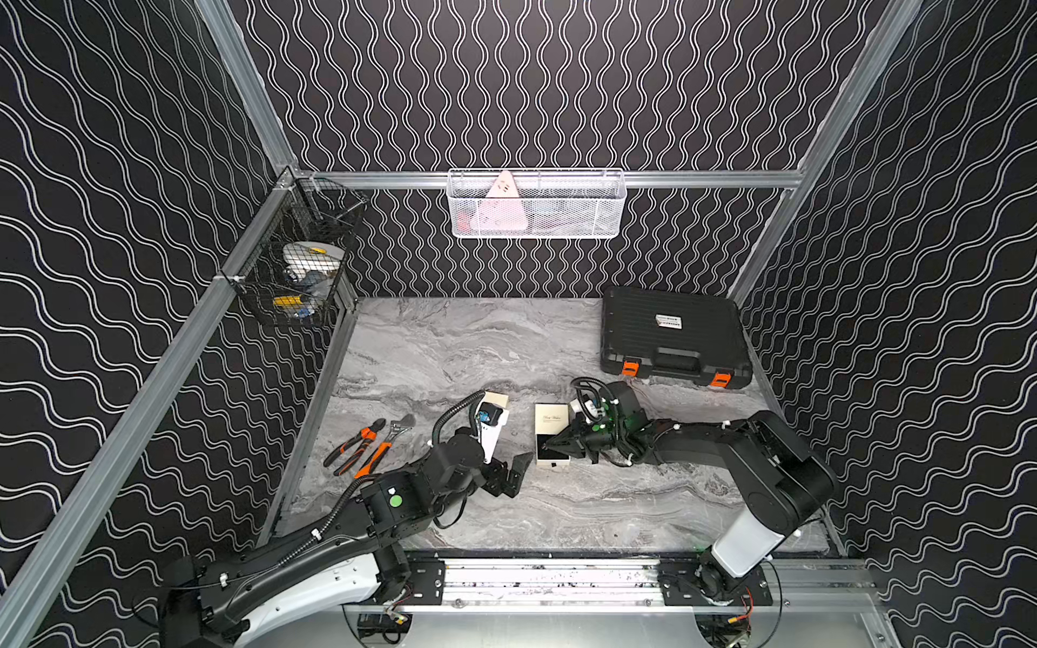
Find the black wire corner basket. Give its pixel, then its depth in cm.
(290, 270), 84.6 cm
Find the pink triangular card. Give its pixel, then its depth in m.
(504, 210), 0.878 m
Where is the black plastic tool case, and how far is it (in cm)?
(645, 333), 106.5 cm
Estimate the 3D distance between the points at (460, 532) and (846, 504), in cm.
79.6
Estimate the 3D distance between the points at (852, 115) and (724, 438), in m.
0.781
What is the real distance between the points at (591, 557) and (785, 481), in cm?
45.0
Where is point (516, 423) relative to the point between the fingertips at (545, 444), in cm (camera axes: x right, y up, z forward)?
-6.5, 2.7, 9.4
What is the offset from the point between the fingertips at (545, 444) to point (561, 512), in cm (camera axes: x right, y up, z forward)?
3.2, -13.5, -3.3
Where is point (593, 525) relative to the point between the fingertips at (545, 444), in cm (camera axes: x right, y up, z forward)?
9.5, -15.3, -5.0
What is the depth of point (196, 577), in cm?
43.7
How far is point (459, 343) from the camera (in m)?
1.125
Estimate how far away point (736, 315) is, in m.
1.097
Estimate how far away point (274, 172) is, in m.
0.914
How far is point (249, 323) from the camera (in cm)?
80.0
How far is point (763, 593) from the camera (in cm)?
75.5
